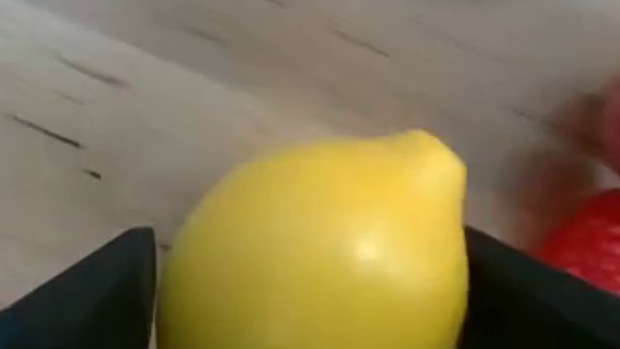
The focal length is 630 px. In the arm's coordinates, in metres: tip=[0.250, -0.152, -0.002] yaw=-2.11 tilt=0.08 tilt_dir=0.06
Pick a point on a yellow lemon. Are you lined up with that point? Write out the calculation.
Yellow lemon: at (314, 287)
Where the gripper would land: (307, 254)
Offset right in the picture ~ 0.000 m
Offset up in the picture ~ 0.010 m (as if seen from straight overhead; perspective puts the point's pixel below the landing spot)
Picture right, in the arm's axes = (cos(yaw), sin(yaw)) = (cos(-2.11), sin(-2.11)) = (-0.513, -0.858)
Picture up, in the arm's axes = (-sin(yaw), cos(yaw)) = (0.858, -0.513)
Move = offset right * picture right + offset up * picture up = 0.000 * (-0.513, -0.858) + 0.010 * (0.858, -0.513) = (0.009, -0.005) m
Goal = tip + move = (0.250, -0.152) + (0.009, -0.005) = (0.259, -0.157) m
Length of the move = sqrt(0.009**2 + (-0.005)**2) = 0.010 m
Lined up (within 0.02 m)? 0.010 < 0.02, so yes
